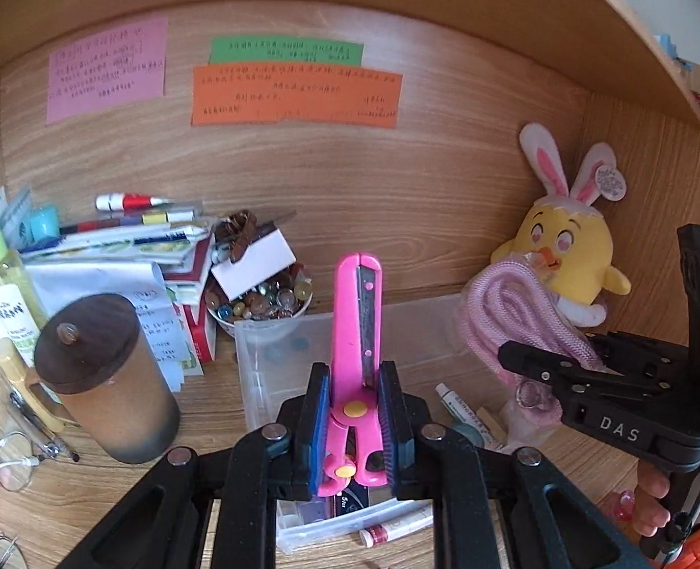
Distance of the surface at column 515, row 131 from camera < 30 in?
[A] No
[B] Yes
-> B
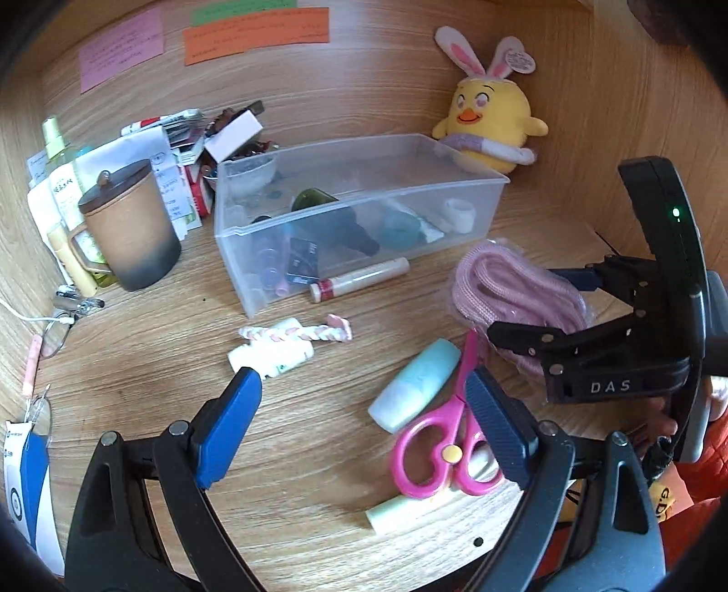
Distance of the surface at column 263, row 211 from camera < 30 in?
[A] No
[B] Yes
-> B
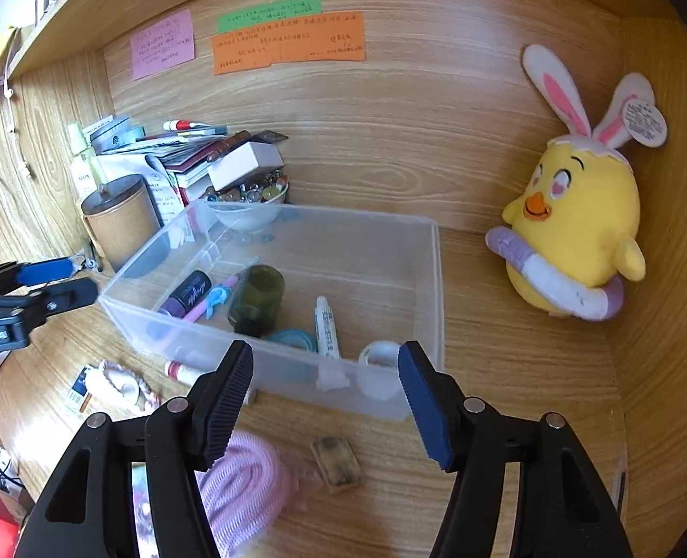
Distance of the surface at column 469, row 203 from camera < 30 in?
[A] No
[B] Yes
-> B
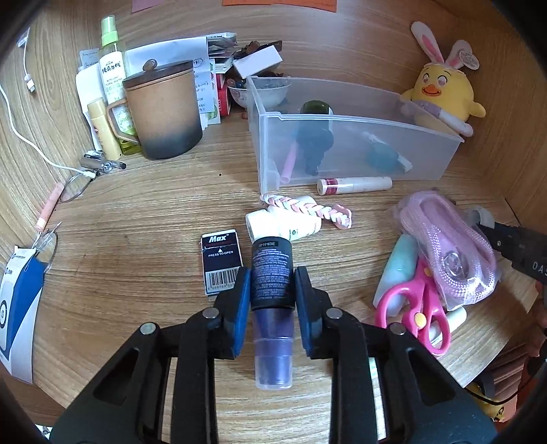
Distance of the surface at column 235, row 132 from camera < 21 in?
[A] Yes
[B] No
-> A
